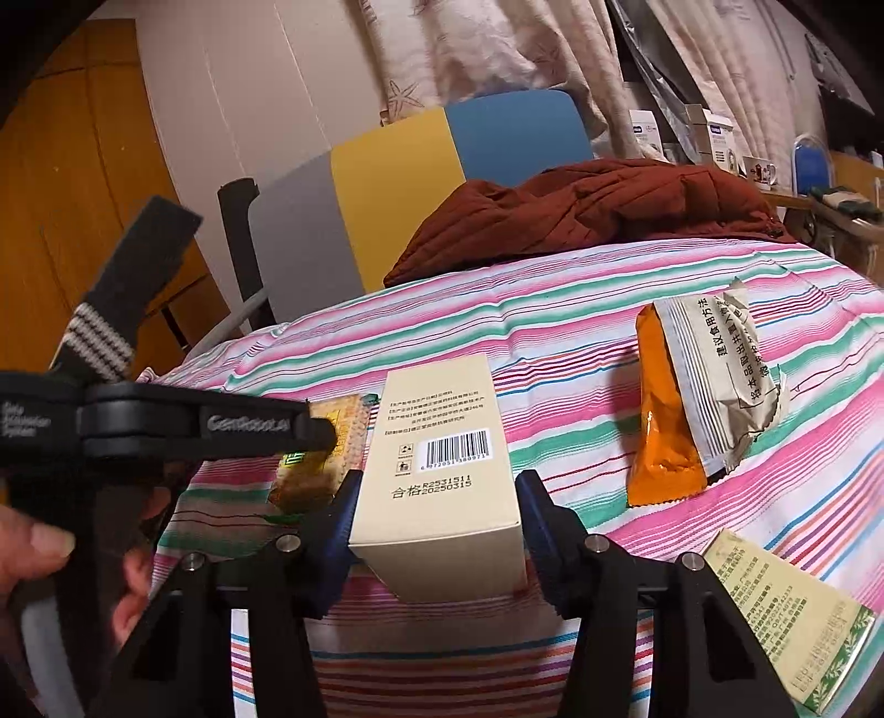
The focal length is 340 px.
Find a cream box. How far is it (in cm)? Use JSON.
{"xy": [442, 458], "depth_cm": 10.9}
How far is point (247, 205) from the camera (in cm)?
100.7
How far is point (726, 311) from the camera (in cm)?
10.8
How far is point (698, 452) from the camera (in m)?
0.11
